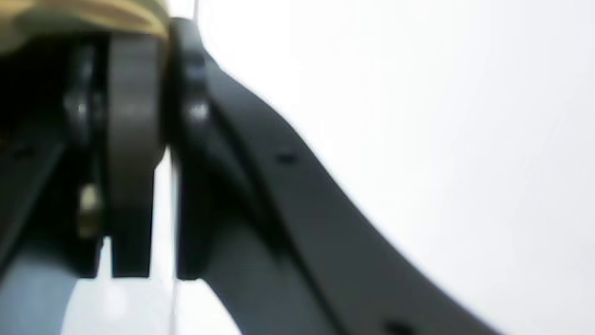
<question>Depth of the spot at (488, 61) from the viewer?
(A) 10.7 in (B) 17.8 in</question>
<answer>A</answer>
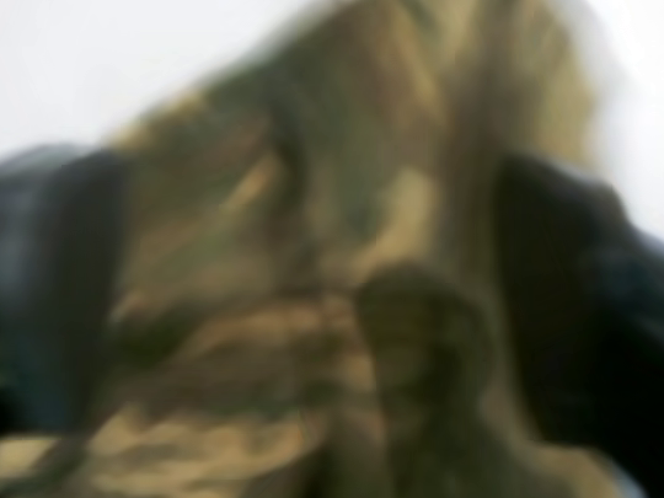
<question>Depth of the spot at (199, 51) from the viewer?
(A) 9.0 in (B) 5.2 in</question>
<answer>A</answer>
